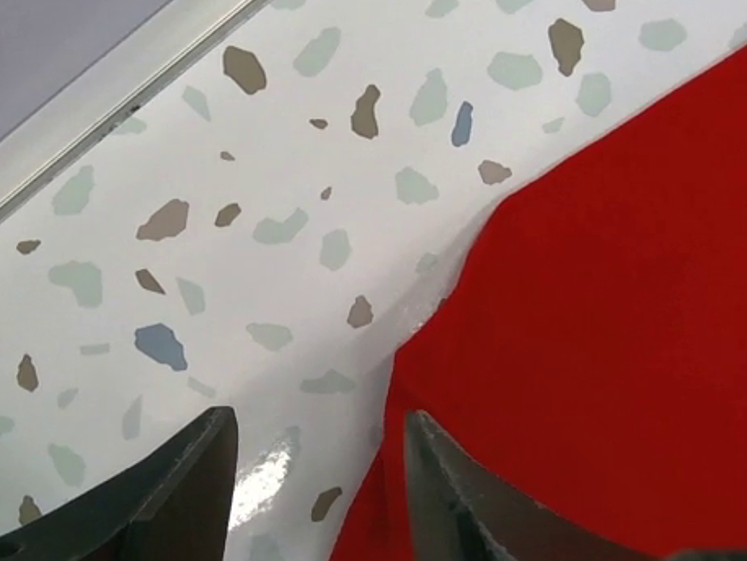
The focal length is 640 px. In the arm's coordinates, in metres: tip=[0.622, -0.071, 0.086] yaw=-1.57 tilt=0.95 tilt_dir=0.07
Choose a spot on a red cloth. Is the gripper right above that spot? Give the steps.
Red cloth: pixel (641, 351)
Where the gripper would land: (346, 410)
Gap right in the image ≈ 0.097 m
Gap up in the image ≈ 0.019 m
Image right, in the arm's axes = (cos(yaw), sin(yaw)) = (cos(-1.57), sin(-1.57)) = (0.001, -1.000)
Image up, in the arm's axes = (-sin(yaw), cos(yaw)) = (1.000, 0.001)
Move = gap right × image right + gap up × image up = 0.097 × (0.001, -1.000) + 0.019 × (1.000, 0.001) = (0.019, -0.097) m
Goal = tip + move = (0.622, -0.071) + (0.019, -0.097) = (0.641, -0.168) m
Distance to move = √(0.019² + (-0.097)²) = 0.099 m
Lined up (within 0.02 m)? 0.099 ≥ 0.02, so no
